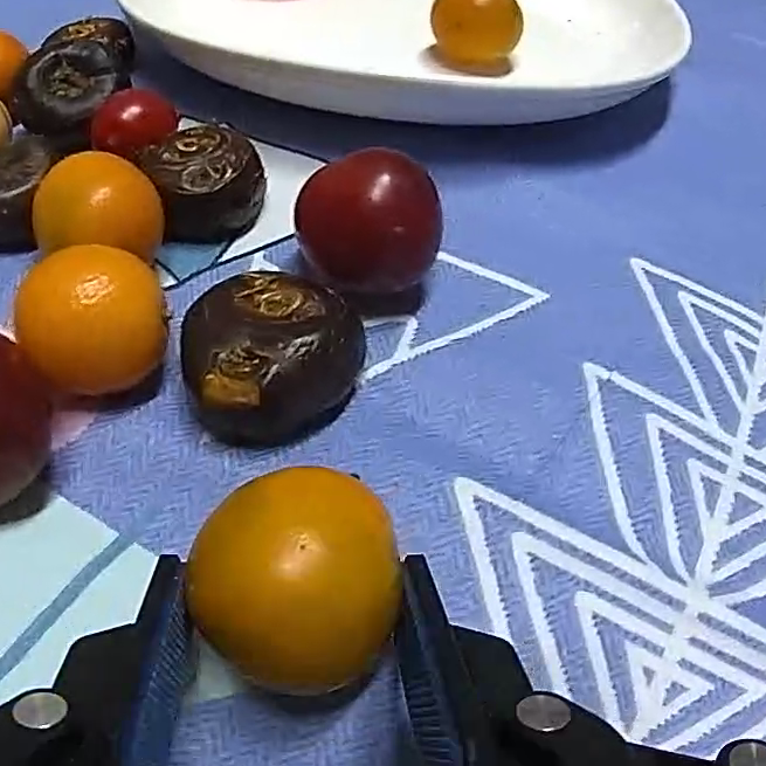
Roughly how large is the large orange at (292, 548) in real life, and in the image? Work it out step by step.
True size ≈ 3.5 cm
Edge pixels: (292, 468), (292, 692)
Size in pixels = 692 - 468 = 224 px
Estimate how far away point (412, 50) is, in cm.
27.3
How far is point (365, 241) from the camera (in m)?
0.170
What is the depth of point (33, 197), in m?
0.184
